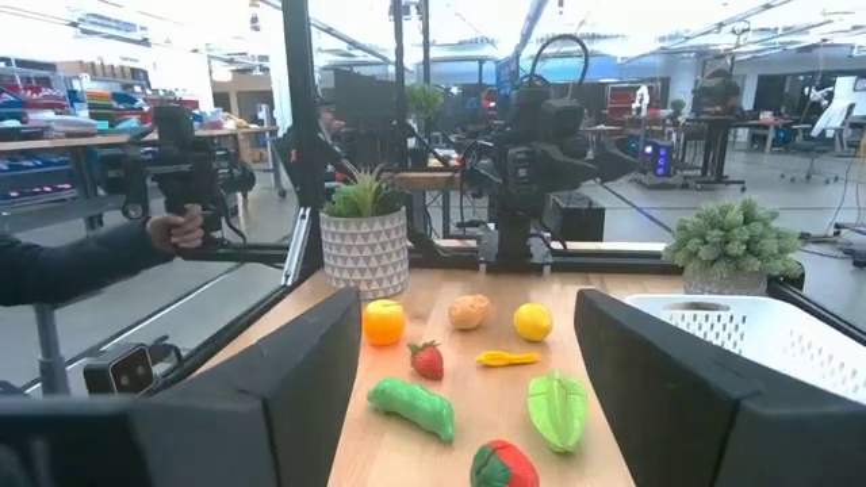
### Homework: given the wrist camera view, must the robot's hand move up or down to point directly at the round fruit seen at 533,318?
To point straight at the round fruit seen at 533,318, the robot's hand shifts in its camera picture down.

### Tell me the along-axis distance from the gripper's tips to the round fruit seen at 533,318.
The gripper's remaining advance to be level with the round fruit seen at 533,318 is 35.0 centimetres.

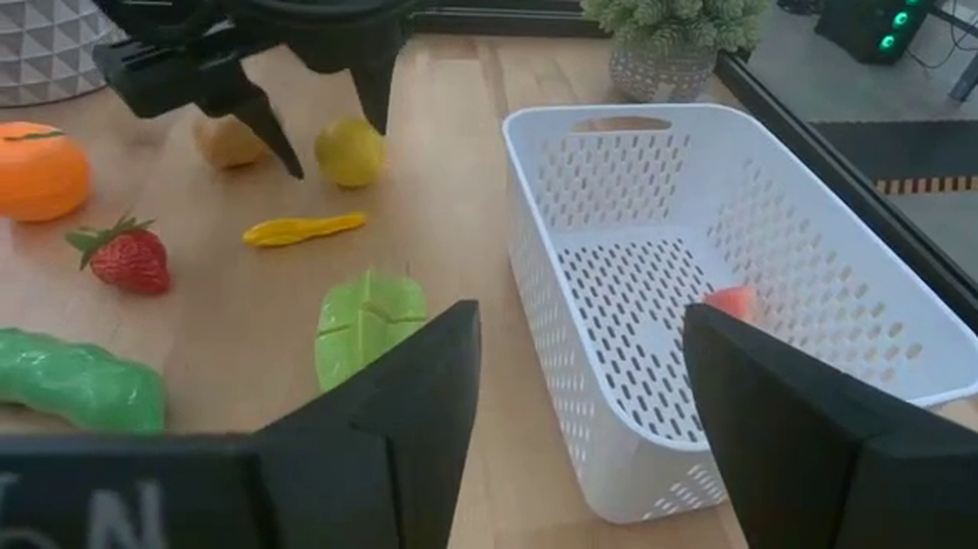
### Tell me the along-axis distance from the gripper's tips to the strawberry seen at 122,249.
The gripper's remaining advance to be level with the strawberry seen at 122,249 is 15.2 centimetres.

